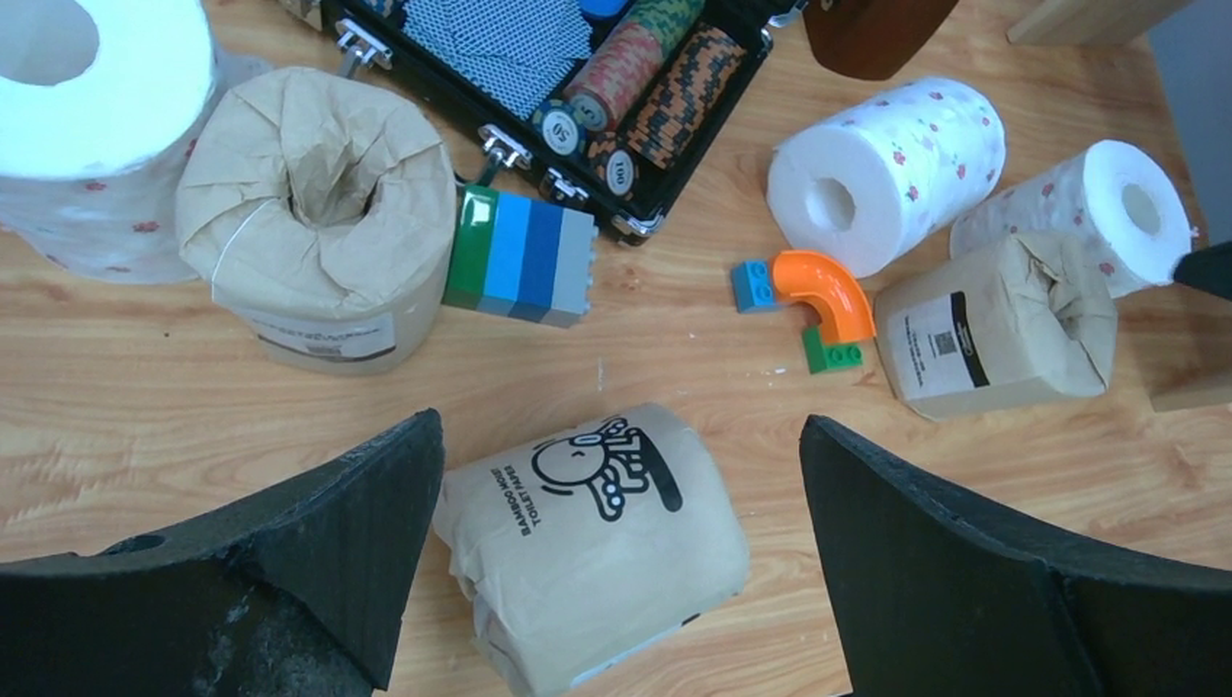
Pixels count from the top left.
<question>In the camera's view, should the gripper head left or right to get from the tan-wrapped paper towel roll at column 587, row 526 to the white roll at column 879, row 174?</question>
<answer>right</answer>
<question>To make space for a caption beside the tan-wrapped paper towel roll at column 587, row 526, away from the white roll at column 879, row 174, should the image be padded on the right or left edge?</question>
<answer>left</answer>
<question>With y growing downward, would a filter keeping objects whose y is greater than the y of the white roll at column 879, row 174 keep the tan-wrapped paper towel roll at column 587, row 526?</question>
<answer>yes</answer>
